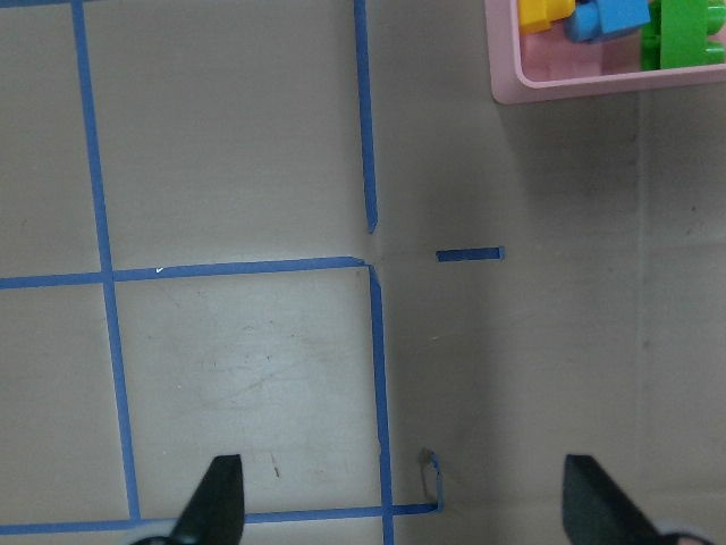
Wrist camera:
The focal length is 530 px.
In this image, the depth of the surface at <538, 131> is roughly 18.1 in.
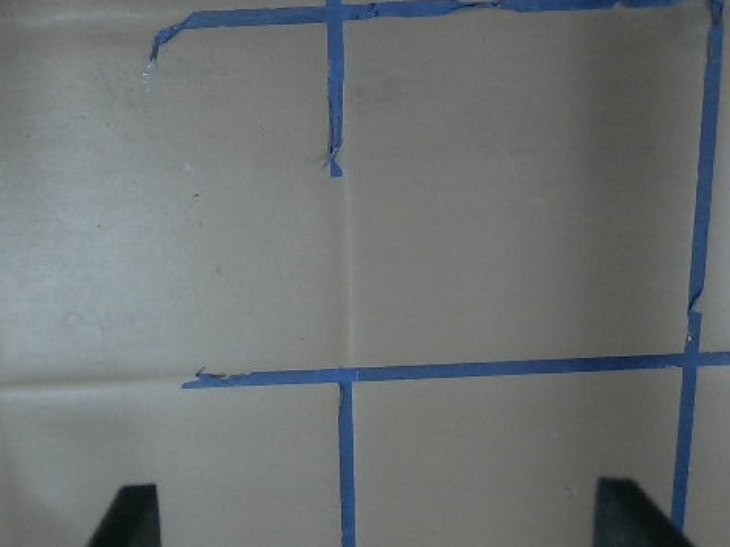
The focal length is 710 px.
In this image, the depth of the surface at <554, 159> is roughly 18.4 in.
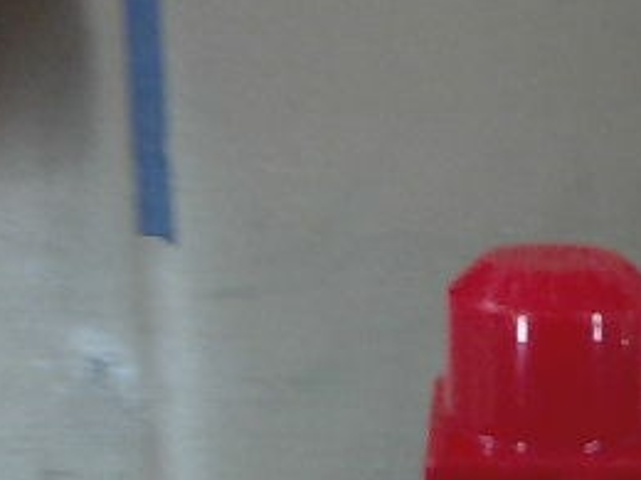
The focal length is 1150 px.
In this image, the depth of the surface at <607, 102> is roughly 11.1 in.
